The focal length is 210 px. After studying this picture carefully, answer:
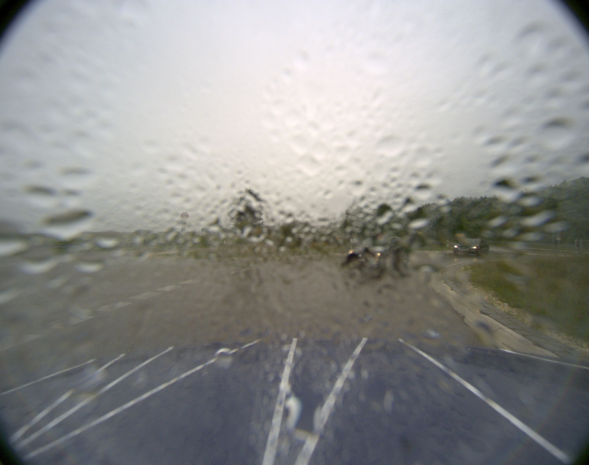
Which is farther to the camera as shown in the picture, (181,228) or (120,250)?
(120,250)

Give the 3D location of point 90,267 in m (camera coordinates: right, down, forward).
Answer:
(-10.72, 1.73, 10.79)

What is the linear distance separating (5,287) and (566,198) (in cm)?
6352

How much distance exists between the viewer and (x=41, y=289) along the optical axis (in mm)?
6700

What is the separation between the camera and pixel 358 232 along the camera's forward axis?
78.1 ft

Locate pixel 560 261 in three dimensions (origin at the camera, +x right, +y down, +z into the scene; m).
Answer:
(11.65, 1.17, 9.09)

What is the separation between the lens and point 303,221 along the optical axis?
24936mm

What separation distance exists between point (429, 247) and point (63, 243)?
3715cm

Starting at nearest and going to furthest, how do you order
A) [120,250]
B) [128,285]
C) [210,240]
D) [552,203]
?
[128,285]
[120,250]
[210,240]
[552,203]

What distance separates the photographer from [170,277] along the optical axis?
7.97m

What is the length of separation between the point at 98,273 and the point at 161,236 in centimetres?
2049

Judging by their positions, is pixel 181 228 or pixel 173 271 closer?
pixel 173 271

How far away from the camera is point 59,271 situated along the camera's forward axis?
9812 millimetres

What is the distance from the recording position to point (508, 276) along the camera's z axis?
17.7 feet

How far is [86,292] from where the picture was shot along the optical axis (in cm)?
618

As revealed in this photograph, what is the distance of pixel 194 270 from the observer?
9900 mm

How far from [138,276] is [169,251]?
15371 millimetres

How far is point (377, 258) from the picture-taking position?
9061mm

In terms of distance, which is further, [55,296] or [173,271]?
[173,271]

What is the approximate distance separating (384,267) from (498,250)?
88.6ft

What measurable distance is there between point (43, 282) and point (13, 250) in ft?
47.8

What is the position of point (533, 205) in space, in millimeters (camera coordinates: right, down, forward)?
(48306, -5933, 42008)

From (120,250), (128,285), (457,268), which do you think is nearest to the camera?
(128,285)
